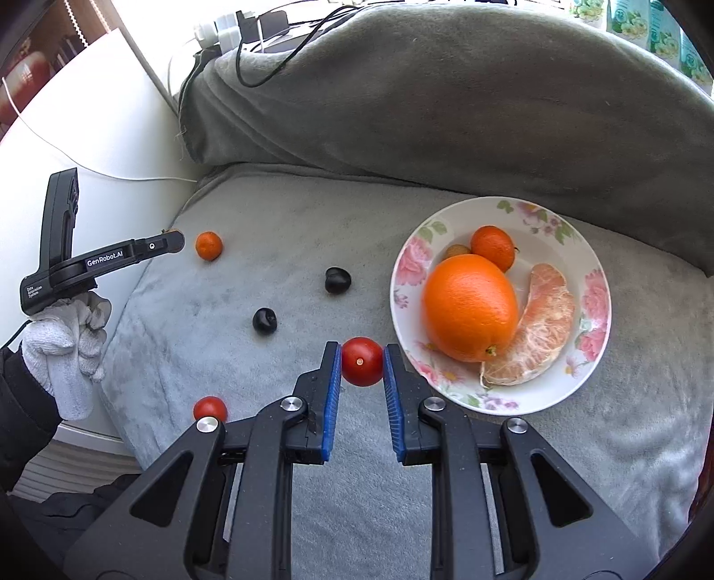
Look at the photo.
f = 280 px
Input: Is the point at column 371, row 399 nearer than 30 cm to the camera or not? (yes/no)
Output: yes
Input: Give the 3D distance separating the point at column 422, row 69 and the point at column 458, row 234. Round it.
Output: It's about 14 cm.
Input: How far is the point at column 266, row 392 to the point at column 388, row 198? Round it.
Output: Just about 23 cm.
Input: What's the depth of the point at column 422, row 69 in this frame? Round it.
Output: The camera is 16 cm from the point at column 422, row 69.
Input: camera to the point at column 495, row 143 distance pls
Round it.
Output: The camera is 20 cm from the point at column 495, row 143.
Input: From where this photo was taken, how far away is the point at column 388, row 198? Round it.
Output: Looks like 29 cm.
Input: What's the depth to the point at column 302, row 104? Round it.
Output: Roughly 23 cm from the viewpoint.
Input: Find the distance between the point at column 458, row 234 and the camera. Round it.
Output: It's about 23 cm away.
